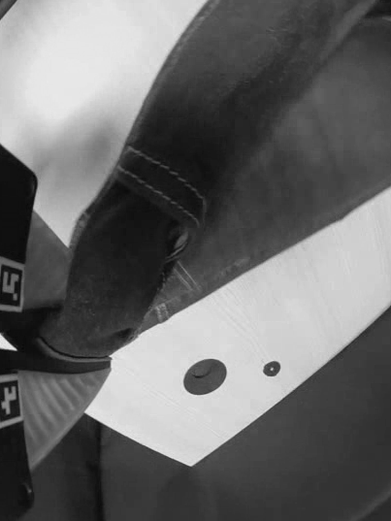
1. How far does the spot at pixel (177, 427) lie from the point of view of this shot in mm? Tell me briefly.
It's about 382 millimeters away.
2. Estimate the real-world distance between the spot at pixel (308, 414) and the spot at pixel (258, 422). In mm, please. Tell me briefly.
Straight line: 96 millimeters.
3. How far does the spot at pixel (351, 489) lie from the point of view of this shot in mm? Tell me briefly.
215 millimeters.
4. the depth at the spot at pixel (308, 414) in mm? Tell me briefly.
Looks like 339 millimeters.
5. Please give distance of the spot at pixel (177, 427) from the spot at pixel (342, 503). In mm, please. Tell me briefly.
I get 268 millimeters.
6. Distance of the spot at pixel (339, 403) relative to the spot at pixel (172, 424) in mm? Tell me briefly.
255 millimeters
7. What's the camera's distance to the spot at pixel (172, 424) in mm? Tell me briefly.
I'd say 377 millimeters.
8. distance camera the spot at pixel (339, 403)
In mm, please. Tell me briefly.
The depth is 313 millimeters.
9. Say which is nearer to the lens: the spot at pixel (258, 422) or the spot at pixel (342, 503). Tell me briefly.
The spot at pixel (342, 503).
